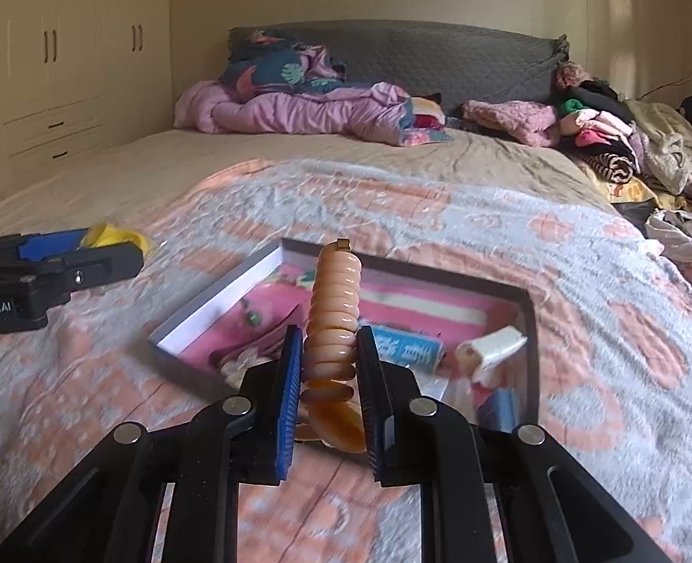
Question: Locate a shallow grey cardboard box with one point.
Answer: [531, 332]

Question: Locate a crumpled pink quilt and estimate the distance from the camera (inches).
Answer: [308, 113], 52 inches

